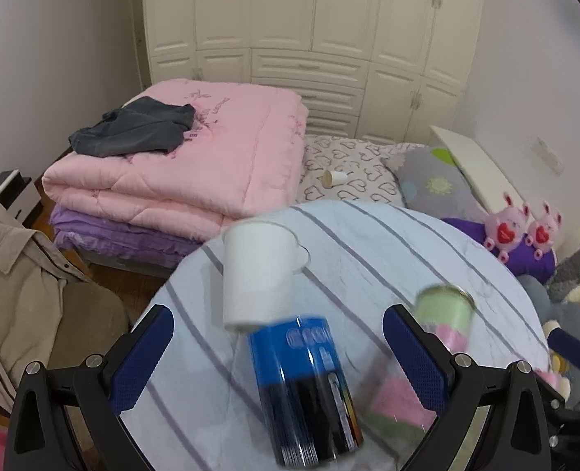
Query: Quick check: how far is pixel (432, 43) from pixel (318, 382), in centimeters? Roughly is fine.
Result: 197
Query: distance pixel (98, 222) and pixel (203, 117)
Report lengths in centimeters. Roughly is fine.
Result: 55
Query: What distance is there between pixel (444, 137) and the round table at (426, 251), in centimeters? Roughly is fine.
Result: 132
Query: Find the folded pink quilt. Give the pixel, then the depth in centimeters.
Result: (200, 161), 68 centimetres
